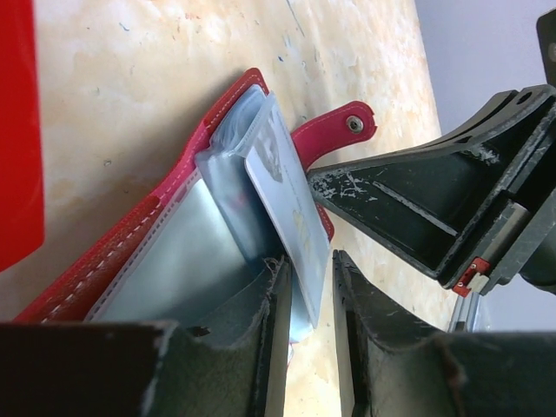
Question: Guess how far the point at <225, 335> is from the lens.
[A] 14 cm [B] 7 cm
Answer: [B]

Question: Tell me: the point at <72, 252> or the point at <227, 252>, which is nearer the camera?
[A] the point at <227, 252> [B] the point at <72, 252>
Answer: [B]

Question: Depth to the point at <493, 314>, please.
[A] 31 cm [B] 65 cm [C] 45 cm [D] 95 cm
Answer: [B]

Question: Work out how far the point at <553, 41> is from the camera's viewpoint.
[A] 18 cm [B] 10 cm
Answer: [A]

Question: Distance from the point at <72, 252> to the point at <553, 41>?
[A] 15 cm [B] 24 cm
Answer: [B]

